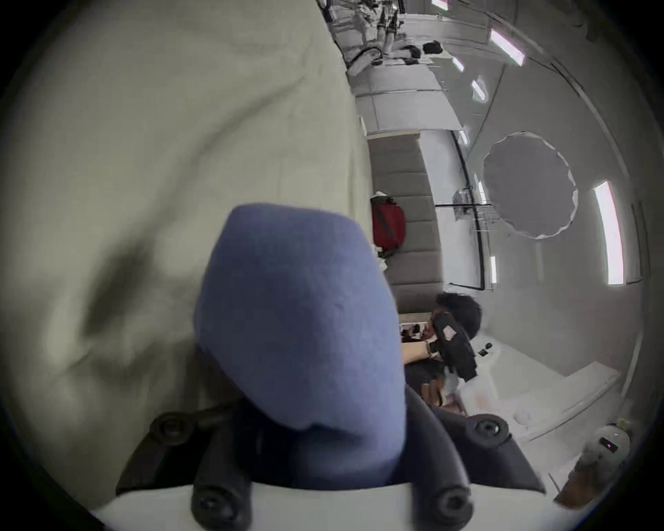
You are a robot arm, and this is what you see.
- Do you think pixel <388, 254> or pixel <486, 219> is closer to the camera? Answer in a sentence.
- Pixel <388, 254> sits closer.
- Determine the distance from pixel <462, 245> to pixel <403, 323>. Use feet. Tell me briefly.
- About 20.0 feet, straight-line.
- What's the camera depth reading for pixel <462, 245>? Use feet. Answer in a sentence.
- It's about 18.1 feet away.
- Which is farther away in this picture, pixel <462, 185> or pixel <380, 162>? Tell me briefly.
- Farther: pixel <462, 185>
- Compute the depth of pixel <403, 323> in camera coordinates. Use feet. Tell me briefly.
- About 2.9 feet.
- Check whether the distance from the camera to pixel <461, 216> exceeds 29 feet. Answer yes or no.
- no
